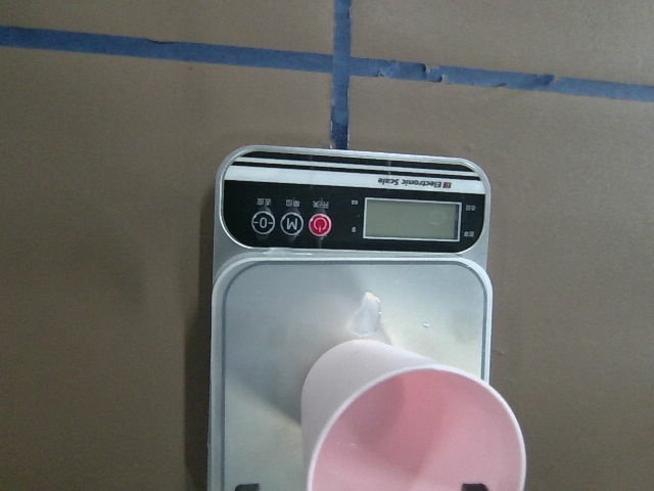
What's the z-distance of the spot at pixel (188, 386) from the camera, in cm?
Maybe 25.7 centimeters.

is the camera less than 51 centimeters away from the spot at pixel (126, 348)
Yes

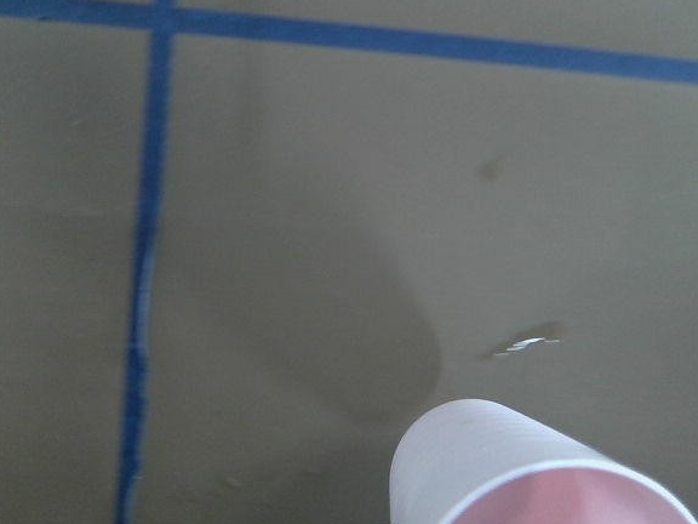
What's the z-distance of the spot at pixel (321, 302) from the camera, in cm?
Maybe 25.1 centimeters.

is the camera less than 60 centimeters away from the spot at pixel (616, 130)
Yes

